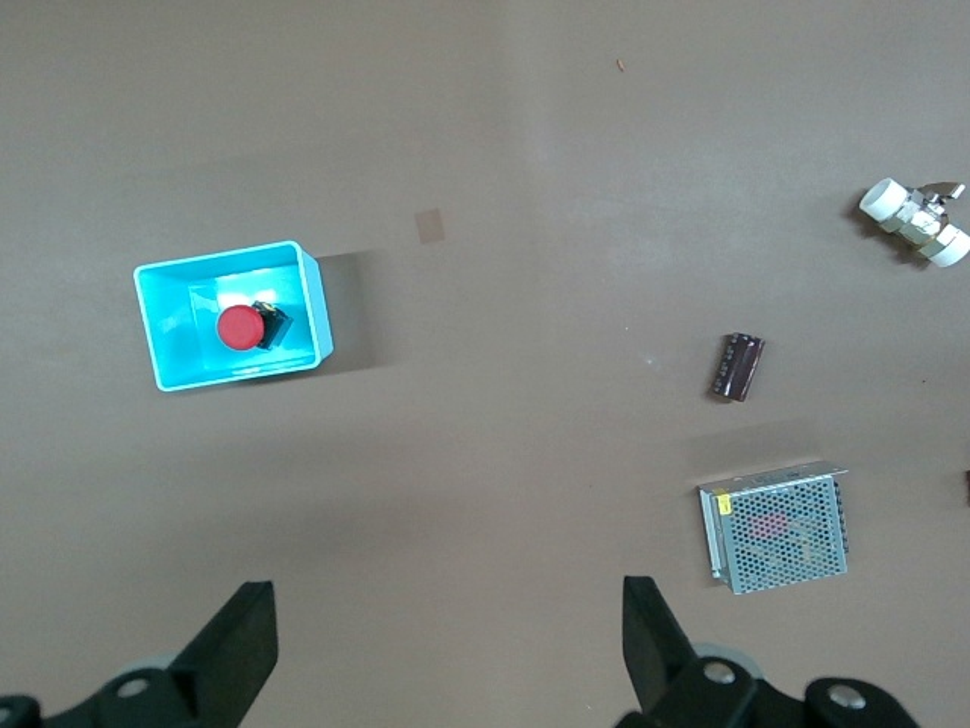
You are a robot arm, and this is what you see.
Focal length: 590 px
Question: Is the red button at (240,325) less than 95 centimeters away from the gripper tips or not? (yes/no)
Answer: yes

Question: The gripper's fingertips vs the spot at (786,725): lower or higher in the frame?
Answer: higher

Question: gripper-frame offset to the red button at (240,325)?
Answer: left: 19.8 centimeters, up: 7.1 centimeters and forward: 33.0 centimeters

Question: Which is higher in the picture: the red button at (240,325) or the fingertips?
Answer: the red button at (240,325)

